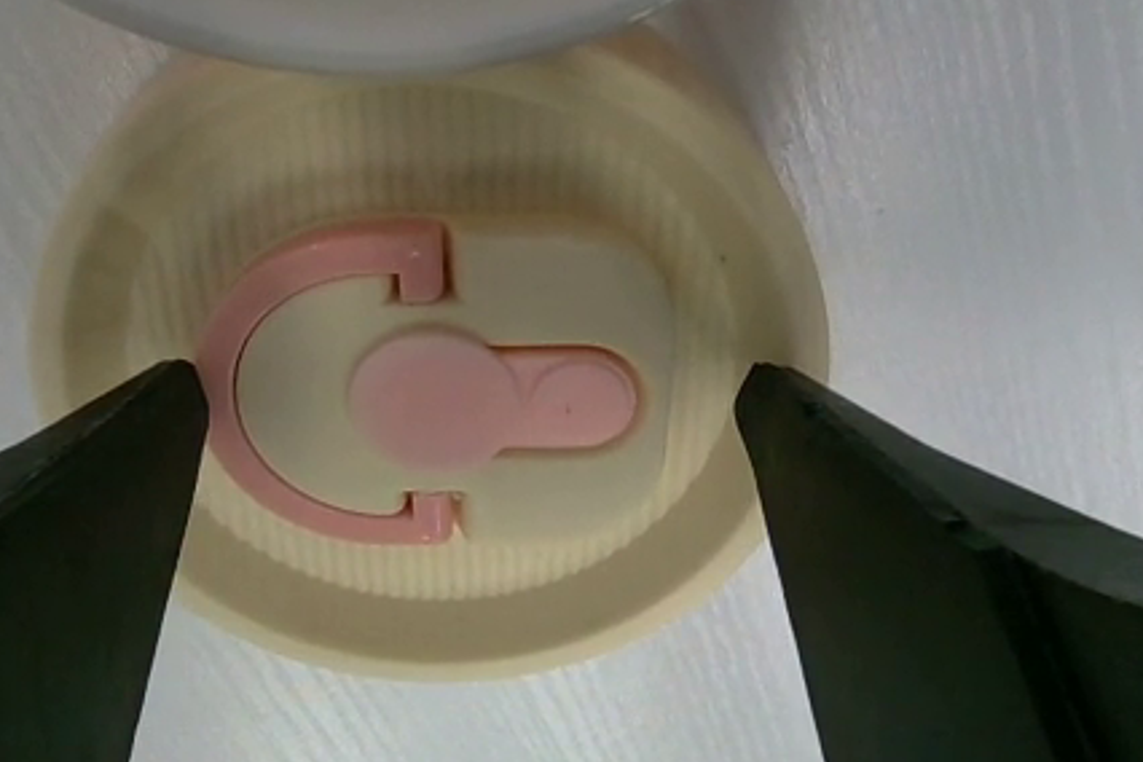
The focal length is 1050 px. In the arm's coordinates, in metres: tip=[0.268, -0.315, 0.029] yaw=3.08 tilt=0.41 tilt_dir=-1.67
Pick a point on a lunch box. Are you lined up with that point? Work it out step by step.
Lunch box: pixel (436, 401)
Spot straight below the gripper: (478, 390)
Gap right in the picture: about -0.007 m
Gap up in the picture: about -0.002 m
Picture right, in the arm's axes = (cos(yaw), sin(yaw)) = (cos(3.08), sin(3.08)) = (-0.998, 0.062)
Picture up, in the arm's axes = (-sin(yaw), cos(yaw)) = (-0.062, -0.998)
Move = gap right * picture right + gap up * picture up = -0.007 * (-0.998, 0.062) + (-0.002) * (-0.062, -0.998) = (0.007, 0.002) m
New position = tip + move = (0.268, -0.315) + (0.007, 0.002) = (0.275, -0.313) m
Distance to move = sqrt(0.007^2 + 0.002^2) = 0.007 m
Lined up (within 0.02 m)? 0.007 < 0.02, so yes
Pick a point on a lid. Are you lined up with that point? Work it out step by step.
Lid: pixel (430, 554)
Spot straight below the gripper: (478, 390)
Gap right in the picture: about -0.008 m
Gap up in the picture: about -0.035 m
Picture right, in the arm's axes = (cos(yaw), sin(yaw)) = (cos(3.08), sin(3.08)) = (-0.998, 0.062)
Picture up, in the arm's axes = (-sin(yaw), cos(yaw)) = (-0.062, -0.998)
Move = gap right * picture right + gap up * picture up = -0.008 * (-0.998, 0.062) + (-0.035) * (-0.062, -0.998) = (0.010, 0.034) m
New position = tip + move = (0.268, -0.315) + (0.010, 0.034) = (0.278, -0.281) m
Distance to move = sqrt(0.010^2 + 0.034^2) = 0.035 m
Lined up (within 0.02 m)? 0.035 >= 0.02, so no
